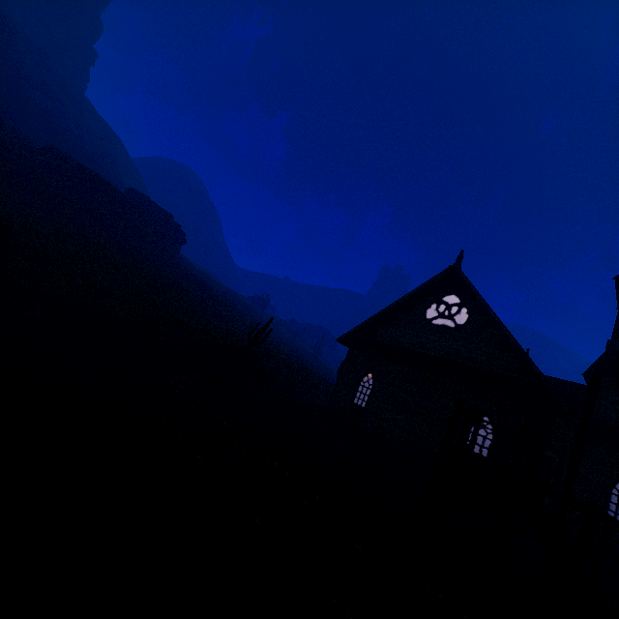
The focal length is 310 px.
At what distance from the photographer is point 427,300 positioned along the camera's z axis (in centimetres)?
1658

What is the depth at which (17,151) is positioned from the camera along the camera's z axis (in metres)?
27.7

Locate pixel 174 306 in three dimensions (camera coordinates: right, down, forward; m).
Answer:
(-9.08, -0.23, 20.83)

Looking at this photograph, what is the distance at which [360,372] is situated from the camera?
17.6 metres

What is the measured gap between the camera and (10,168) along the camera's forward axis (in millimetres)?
24047

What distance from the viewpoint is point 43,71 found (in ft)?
150

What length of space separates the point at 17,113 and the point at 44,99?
934cm

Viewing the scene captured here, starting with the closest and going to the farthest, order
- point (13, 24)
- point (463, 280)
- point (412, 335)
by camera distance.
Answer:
point (463, 280)
point (412, 335)
point (13, 24)

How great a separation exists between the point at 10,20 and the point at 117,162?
1992 centimetres

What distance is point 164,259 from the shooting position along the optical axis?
1435 inches

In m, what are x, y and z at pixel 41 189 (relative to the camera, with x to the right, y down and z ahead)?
(-21.10, -9.47, 24.33)

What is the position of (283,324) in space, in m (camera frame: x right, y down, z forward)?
(-6.29, 3.68, 75.94)

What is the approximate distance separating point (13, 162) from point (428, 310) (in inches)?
1369

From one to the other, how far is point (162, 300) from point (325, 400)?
47.8 ft

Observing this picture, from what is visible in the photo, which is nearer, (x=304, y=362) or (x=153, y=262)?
(x=153, y=262)

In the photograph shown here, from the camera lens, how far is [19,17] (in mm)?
50031

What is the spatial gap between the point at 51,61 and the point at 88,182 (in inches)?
1379

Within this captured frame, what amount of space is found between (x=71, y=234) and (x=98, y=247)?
5.70 ft

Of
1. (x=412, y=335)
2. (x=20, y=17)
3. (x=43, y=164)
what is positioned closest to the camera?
(x=412, y=335)

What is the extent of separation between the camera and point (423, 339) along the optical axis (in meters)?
15.8

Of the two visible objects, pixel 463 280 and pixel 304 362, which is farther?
pixel 304 362

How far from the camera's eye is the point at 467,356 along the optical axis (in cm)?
1399

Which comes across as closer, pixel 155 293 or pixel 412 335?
pixel 412 335
